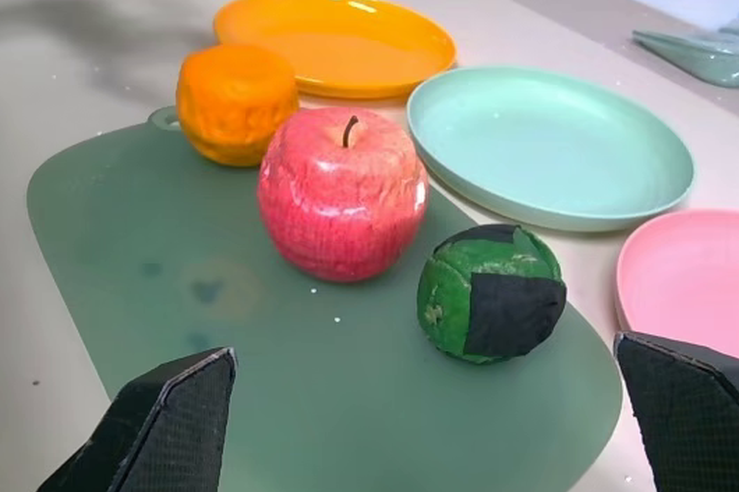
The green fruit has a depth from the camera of 213 mm.
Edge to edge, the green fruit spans 59 mm.
